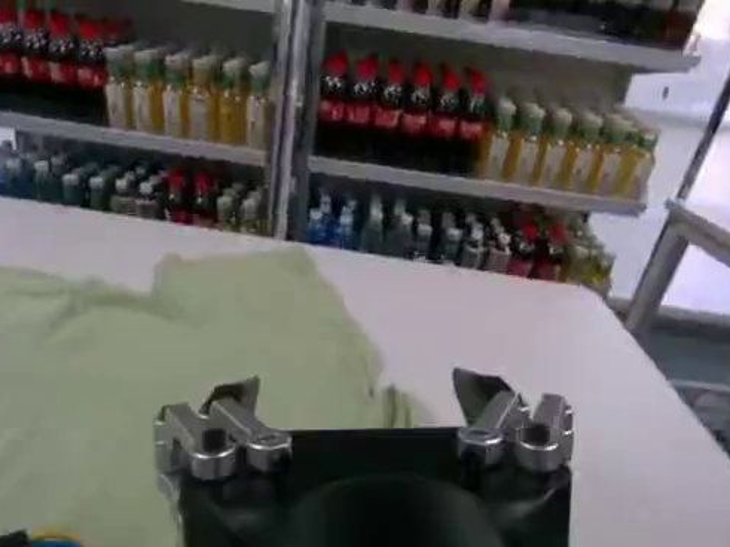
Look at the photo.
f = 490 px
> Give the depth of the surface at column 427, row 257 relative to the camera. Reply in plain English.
I'd say 1.39 m.
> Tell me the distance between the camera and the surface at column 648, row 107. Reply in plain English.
Roughly 1.58 m.
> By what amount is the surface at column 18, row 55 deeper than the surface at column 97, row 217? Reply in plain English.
By about 0.61 m.
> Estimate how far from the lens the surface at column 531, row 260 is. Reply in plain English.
Around 1.36 m.
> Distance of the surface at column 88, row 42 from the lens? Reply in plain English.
Roughly 1.20 m from the viewpoint.
